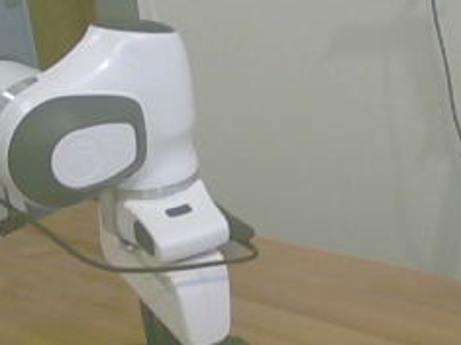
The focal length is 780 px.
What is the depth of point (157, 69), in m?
0.61
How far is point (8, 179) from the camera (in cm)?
56.5
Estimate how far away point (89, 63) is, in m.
0.59
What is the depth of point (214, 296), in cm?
61.7
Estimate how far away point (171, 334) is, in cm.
70.5
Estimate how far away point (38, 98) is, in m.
0.56
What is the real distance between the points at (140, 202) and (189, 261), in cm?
6.3
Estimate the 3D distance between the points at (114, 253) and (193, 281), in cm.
15.6
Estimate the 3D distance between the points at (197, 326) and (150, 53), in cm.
21.8
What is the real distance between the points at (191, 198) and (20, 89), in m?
0.17
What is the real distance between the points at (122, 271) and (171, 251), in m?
0.15
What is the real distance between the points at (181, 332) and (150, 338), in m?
0.10
